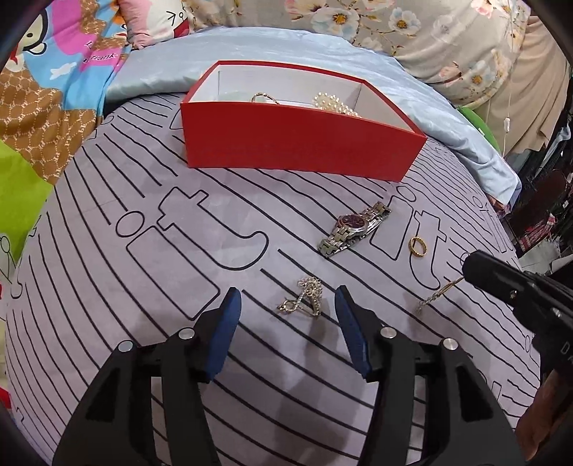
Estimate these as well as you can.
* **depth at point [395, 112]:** 217 mm
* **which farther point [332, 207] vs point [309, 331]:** point [332, 207]
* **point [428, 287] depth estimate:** 156 mm
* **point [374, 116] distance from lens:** 263 mm
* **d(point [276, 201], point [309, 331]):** 102 mm
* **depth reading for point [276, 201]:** 176 mm
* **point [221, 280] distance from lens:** 133 mm
